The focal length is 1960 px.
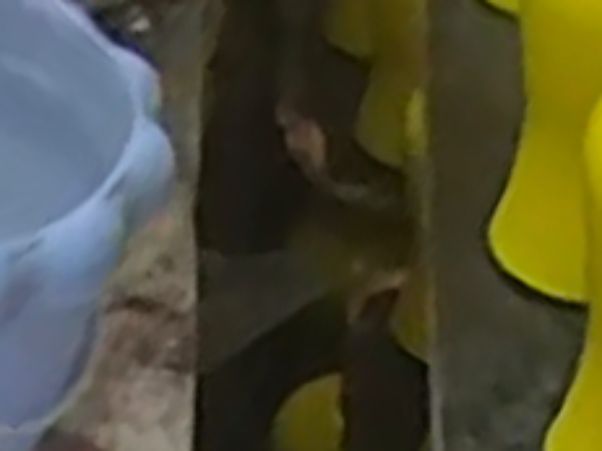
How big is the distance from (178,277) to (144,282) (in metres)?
0.013

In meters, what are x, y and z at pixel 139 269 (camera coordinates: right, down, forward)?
(-0.056, 0.015, 0.677)

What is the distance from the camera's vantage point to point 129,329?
0.657 m

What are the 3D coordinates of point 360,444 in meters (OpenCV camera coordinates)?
(0.034, 0.126, 1.130)

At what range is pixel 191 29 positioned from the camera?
78.3 cm

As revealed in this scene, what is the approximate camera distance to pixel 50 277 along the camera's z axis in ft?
1.662

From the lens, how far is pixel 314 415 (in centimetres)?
118.2

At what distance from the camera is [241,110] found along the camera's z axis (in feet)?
4.266

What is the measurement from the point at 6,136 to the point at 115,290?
0.342 ft

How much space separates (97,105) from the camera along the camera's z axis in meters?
0.570

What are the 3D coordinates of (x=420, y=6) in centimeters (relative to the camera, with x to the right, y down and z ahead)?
(6.3, -11.7, 107.1)

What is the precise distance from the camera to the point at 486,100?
0.980 m

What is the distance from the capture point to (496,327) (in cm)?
80.3

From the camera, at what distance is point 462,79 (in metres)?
0.993
